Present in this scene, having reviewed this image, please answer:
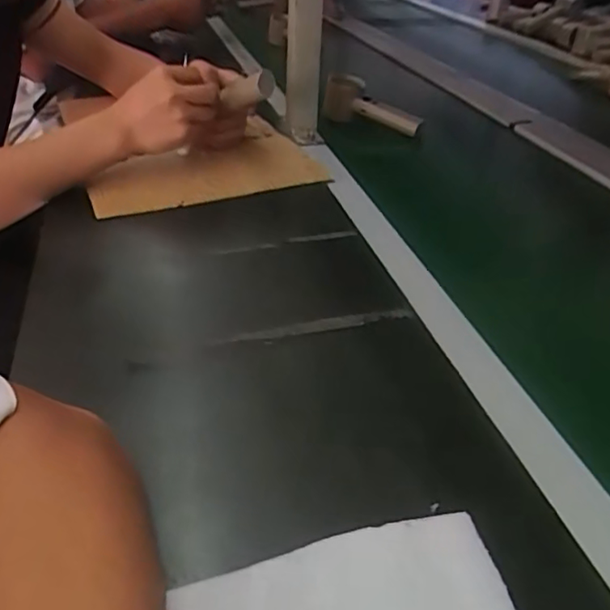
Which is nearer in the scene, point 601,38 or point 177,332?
point 177,332

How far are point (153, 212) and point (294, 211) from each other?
5.81 inches

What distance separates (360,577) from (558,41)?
159.8 centimetres

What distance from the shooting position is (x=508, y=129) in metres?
0.947

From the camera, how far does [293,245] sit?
575 millimetres

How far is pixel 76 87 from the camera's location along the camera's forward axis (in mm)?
946

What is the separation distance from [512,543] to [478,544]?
3.1 cm

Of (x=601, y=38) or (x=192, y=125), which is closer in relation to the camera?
(x=192, y=125)

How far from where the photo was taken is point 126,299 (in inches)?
21.04

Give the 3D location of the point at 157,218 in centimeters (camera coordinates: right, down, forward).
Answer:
(-15.4, -9.1, 61.9)

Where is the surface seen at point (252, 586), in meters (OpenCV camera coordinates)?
(-0.025, 0.135, 0.284)

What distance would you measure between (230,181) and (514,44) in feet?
4.218

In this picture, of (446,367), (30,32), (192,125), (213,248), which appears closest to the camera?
(446,367)

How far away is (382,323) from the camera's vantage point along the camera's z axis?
471 millimetres

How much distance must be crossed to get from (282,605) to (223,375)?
0.600 feet

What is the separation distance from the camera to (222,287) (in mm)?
551

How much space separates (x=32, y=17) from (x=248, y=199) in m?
0.503

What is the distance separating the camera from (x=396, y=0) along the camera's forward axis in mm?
2366

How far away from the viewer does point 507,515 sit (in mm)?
332

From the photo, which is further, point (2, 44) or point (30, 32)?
point (30, 32)

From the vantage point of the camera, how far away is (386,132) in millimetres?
874

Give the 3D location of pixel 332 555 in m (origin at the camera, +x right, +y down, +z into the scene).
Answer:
(0.014, 0.125, 0.296)

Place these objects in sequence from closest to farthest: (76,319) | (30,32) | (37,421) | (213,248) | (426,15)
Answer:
(37,421) < (76,319) < (213,248) < (30,32) < (426,15)
